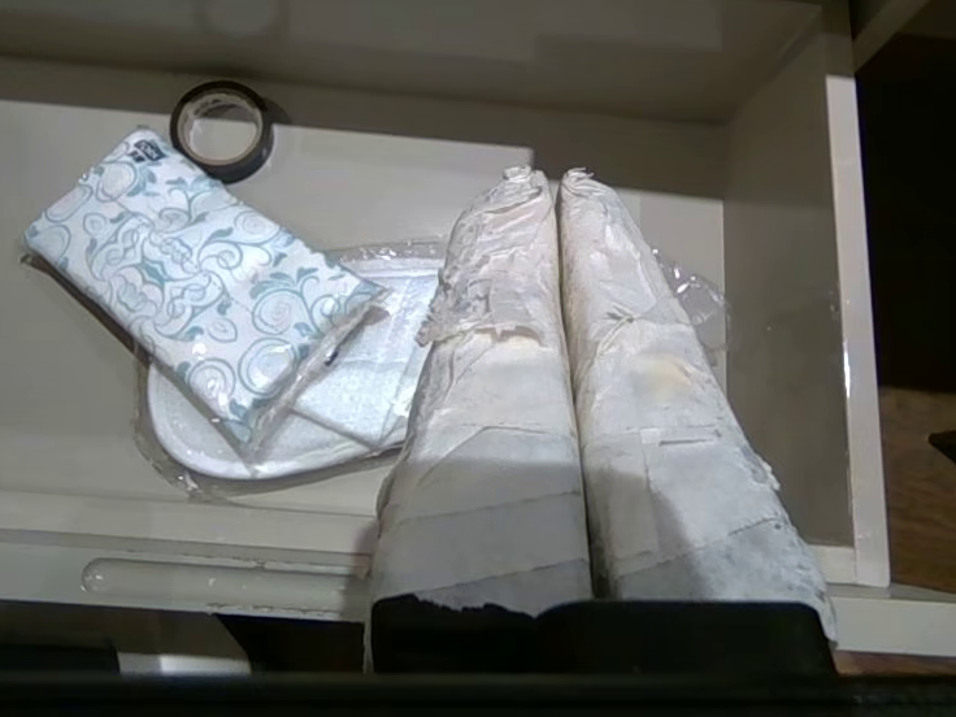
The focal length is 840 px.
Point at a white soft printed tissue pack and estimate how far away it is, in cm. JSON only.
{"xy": [235, 303], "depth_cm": 43.5}
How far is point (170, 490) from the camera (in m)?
0.48
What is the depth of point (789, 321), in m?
0.43
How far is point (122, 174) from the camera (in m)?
0.48
